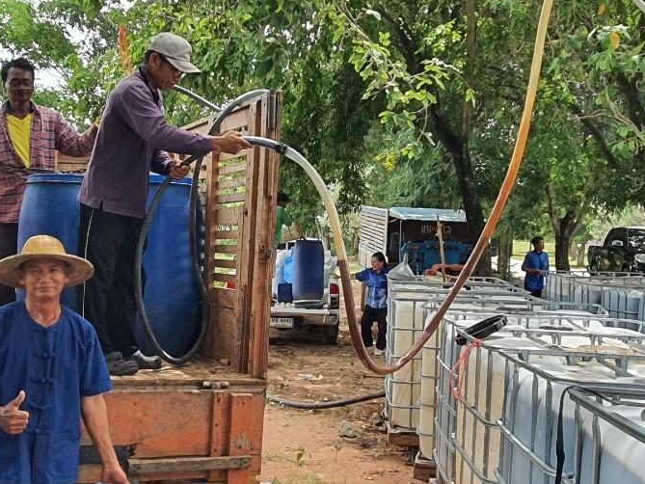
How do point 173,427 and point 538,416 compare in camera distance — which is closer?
point 538,416

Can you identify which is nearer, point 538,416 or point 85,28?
point 538,416

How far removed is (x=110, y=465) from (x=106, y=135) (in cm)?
161

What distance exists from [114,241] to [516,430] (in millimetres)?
2259

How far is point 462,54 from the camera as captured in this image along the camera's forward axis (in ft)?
39.7

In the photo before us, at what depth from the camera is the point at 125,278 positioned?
4228 millimetres

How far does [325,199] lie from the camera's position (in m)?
4.20

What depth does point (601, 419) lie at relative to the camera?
6.76 feet

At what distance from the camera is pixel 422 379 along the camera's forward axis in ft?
20.6

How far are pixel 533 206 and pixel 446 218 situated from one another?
4971mm

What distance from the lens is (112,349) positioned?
4.17 m

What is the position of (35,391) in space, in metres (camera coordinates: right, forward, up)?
(-1.17, 3.33, -0.61)

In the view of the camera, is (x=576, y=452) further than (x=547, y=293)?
No

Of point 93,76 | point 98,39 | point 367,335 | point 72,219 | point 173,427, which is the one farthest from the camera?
point 98,39

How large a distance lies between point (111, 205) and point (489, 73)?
9964 millimetres

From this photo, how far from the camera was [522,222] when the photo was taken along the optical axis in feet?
69.0

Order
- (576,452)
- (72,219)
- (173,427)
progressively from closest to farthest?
(576,452) < (173,427) < (72,219)

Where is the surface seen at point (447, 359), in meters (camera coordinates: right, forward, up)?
(0.75, 5.08, -0.71)

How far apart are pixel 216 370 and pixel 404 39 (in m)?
8.74

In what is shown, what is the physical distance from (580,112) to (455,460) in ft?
34.1

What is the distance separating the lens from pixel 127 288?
423cm

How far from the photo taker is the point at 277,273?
14938 millimetres

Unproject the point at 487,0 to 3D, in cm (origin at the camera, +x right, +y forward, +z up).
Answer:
(224, 1135, 330)
